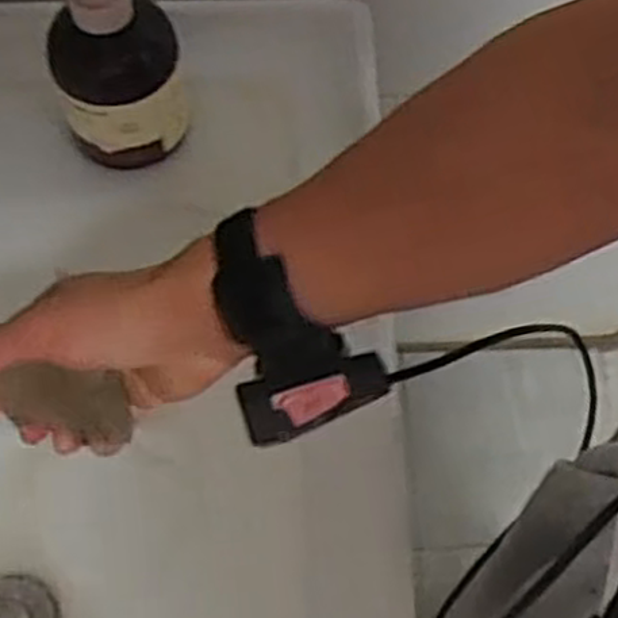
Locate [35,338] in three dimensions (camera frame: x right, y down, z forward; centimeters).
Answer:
(-13.1, 1.4, 47.6)

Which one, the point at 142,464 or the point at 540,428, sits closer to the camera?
the point at 142,464

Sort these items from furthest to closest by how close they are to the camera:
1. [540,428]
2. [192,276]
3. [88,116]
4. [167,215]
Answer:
[540,428] > [167,215] > [88,116] > [192,276]

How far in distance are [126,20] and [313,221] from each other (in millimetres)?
229

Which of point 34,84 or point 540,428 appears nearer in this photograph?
point 34,84

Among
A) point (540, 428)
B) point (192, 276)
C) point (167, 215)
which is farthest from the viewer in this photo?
point (540, 428)

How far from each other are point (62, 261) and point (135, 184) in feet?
0.244

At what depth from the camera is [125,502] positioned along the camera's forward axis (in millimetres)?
692

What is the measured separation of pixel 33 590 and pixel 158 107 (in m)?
0.331

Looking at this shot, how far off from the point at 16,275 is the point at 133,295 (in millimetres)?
248

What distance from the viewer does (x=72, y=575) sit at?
0.681 meters

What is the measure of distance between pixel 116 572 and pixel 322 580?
0.142m

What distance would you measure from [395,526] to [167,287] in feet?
1.051

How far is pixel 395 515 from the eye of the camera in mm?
703

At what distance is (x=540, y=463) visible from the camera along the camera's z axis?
1370 millimetres

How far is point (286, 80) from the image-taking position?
691 millimetres

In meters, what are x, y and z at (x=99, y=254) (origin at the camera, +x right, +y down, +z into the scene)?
(-0.145, -0.038, 0.683)

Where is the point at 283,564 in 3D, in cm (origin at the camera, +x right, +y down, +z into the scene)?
(-1.8, 17.9, 70.1)

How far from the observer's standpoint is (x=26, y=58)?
0.692 meters

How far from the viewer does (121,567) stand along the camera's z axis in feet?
2.253

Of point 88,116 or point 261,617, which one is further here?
point 261,617

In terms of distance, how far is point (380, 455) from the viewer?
0.702 meters

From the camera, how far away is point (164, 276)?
461 millimetres
